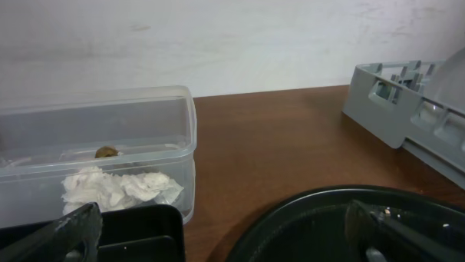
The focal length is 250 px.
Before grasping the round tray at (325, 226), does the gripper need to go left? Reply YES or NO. NO.
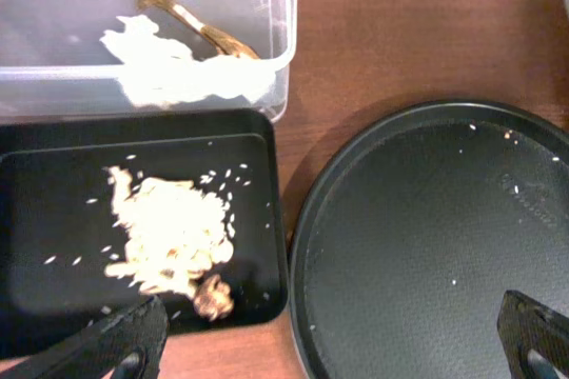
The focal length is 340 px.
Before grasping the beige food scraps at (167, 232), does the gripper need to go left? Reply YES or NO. YES.
